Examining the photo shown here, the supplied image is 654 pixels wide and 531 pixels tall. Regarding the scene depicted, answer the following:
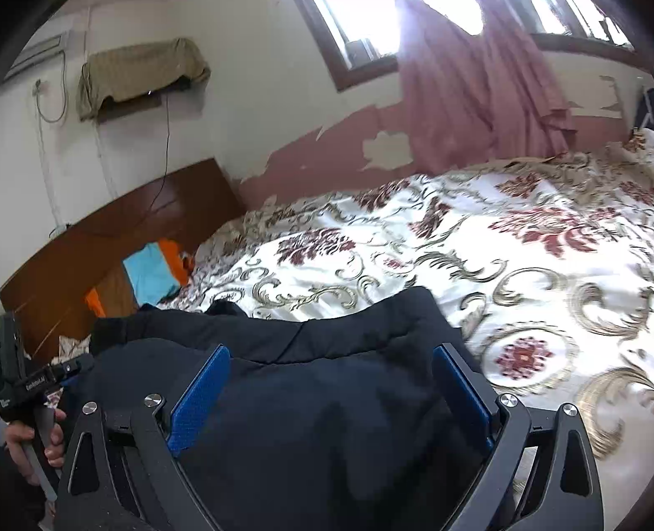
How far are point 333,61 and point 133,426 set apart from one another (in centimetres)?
124.7

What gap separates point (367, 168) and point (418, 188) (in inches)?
18.05

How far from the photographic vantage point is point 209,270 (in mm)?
975

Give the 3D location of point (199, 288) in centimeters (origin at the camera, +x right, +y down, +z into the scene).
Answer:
(-45.0, 7.8, 82.4)

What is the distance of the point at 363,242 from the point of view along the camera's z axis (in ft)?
1.534

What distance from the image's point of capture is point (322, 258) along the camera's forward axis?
1.484 feet

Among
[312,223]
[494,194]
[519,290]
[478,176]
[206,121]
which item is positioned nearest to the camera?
[519,290]

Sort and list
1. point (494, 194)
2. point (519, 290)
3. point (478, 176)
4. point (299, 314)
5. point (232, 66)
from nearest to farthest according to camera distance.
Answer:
point (519, 290)
point (299, 314)
point (494, 194)
point (478, 176)
point (232, 66)

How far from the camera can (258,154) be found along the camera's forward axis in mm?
1309

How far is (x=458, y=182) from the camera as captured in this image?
0.625 m

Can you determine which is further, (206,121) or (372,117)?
(206,121)

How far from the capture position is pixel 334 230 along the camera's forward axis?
538mm

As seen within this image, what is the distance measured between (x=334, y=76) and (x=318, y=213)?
25.45 inches

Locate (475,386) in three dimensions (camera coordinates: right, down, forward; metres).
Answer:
(0.053, 0.042, 0.073)

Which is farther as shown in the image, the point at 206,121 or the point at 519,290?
the point at 206,121

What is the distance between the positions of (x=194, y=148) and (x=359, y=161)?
3.291ft

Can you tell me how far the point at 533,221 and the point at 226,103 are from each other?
1572 mm

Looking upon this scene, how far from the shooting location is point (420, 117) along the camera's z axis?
0.809 meters

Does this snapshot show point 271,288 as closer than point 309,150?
Yes

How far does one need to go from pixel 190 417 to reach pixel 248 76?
1.509 meters

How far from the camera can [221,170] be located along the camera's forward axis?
4.858 feet

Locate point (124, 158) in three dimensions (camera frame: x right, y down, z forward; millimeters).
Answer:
(-1078, -586, 964)

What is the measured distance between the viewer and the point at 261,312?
376 millimetres
